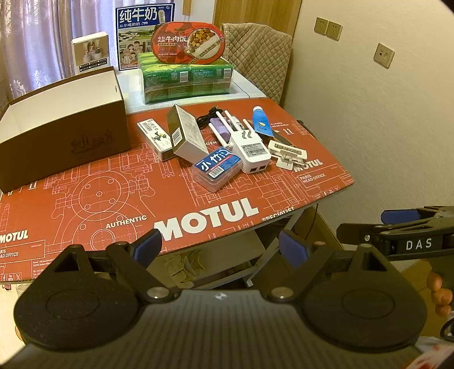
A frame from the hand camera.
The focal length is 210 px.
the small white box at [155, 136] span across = 5 cm
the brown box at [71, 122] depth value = 30 cm
